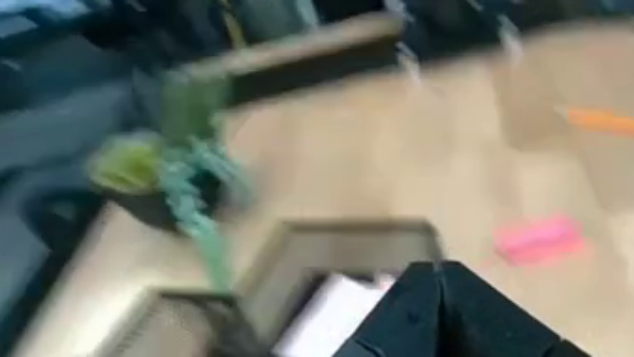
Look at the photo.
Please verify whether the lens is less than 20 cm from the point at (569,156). No.
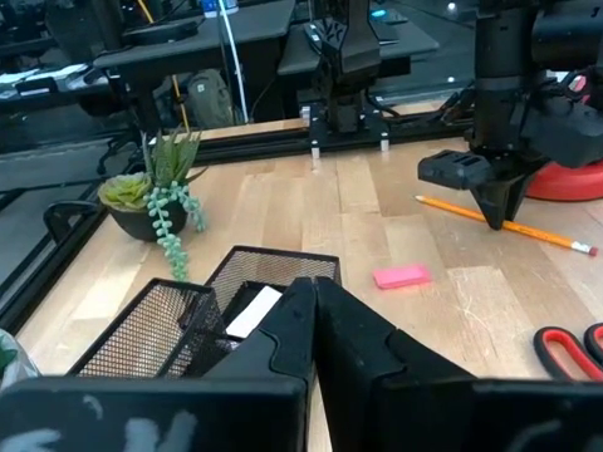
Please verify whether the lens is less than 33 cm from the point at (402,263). No.
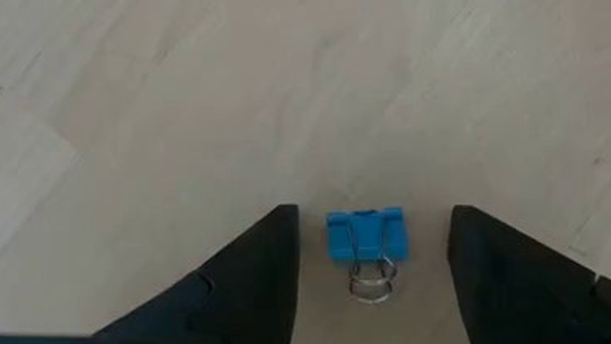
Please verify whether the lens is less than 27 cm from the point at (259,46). Yes.
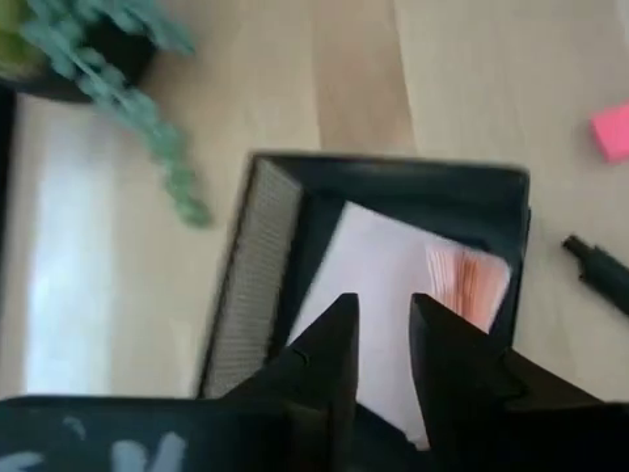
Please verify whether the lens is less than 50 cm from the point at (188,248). Yes.
